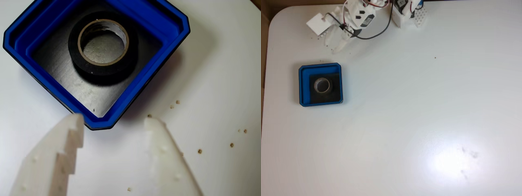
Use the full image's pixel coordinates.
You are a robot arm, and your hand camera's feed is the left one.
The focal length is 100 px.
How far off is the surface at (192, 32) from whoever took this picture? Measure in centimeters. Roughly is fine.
The depth is 19 cm.
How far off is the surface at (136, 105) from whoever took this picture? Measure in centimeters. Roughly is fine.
The depth is 17 cm.
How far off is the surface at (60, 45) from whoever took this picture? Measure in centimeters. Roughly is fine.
The depth is 16 cm.
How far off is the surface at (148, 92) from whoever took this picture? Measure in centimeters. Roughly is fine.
The depth is 17 cm.
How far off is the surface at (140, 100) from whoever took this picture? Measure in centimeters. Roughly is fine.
The depth is 17 cm.
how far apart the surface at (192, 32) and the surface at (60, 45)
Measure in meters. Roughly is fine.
My estimate is 0.24 m.
